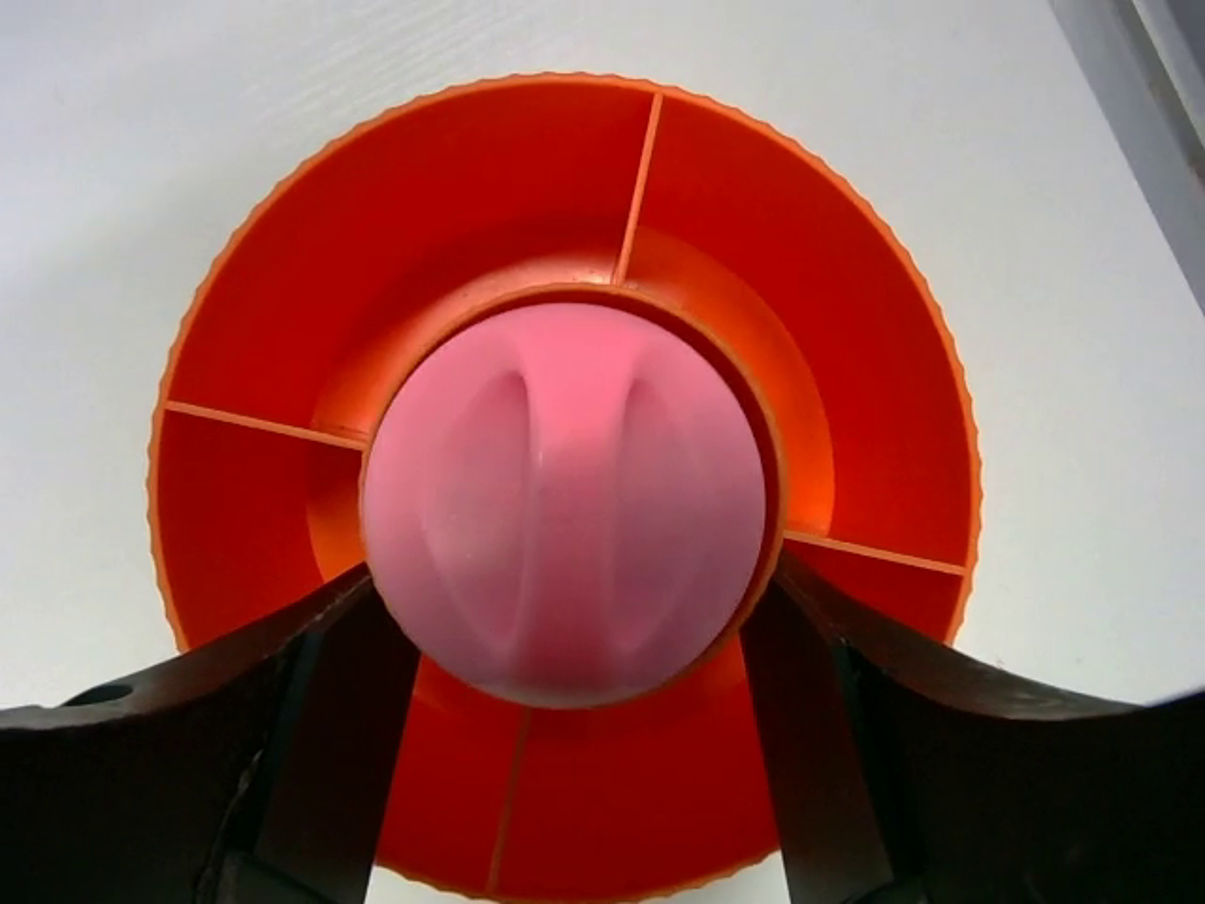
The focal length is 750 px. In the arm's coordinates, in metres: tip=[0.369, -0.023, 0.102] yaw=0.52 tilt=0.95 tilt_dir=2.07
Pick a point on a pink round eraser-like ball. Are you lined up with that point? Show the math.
Pink round eraser-like ball: at (565, 500)
Going straight down, the gripper lands at: (580, 553)
Gap right in the image ≈ 0.000 m
Gap up in the image ≈ 0.009 m
Image right, in the arm's axes = (cos(yaw), sin(yaw)) = (cos(0.52), sin(0.52)) = (0.868, 0.497)
Image up, in the arm's axes = (-sin(yaw), cos(yaw)) = (-0.497, 0.868)
Move = gap right · image right + gap up · image up = 0.000 · (0.868, 0.497) + 0.009 · (-0.497, 0.868) = (-0.004, 0.008) m
New position = tip + move = (0.369, -0.023) + (-0.004, 0.008) = (0.365, -0.015) m
Distance to move = √((-0.004)² + 0.008²) = 0.009 m
Lined up (within 0.02 m)? 0.009 < 0.02, so yes
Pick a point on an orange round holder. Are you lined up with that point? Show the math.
Orange round holder: at (245, 339)
Going straight down, the gripper lands at: (580, 553)
Gap right in the image ≈ -0.063 m
Gap up in the image ≈ 0.042 m
Image right, in the arm's axes = (cos(yaw), sin(yaw)) = (cos(0.52), sin(0.52)) = (0.868, 0.497)
Image up, in the arm's axes = (-sin(yaw), cos(yaw)) = (-0.497, 0.868)
Move = gap right · image right + gap up · image up = -0.063 · (0.868, 0.497) + 0.042 · (-0.497, 0.868) = (-0.076, 0.005) m
New position = tip + move = (0.369, -0.023) + (-0.076, 0.005) = (0.293, -0.018) m
Distance to move = √((-0.076)² + 0.005²) = 0.076 m
Lined up (within 0.02 m)? 0.076 ≥ 0.02, so no
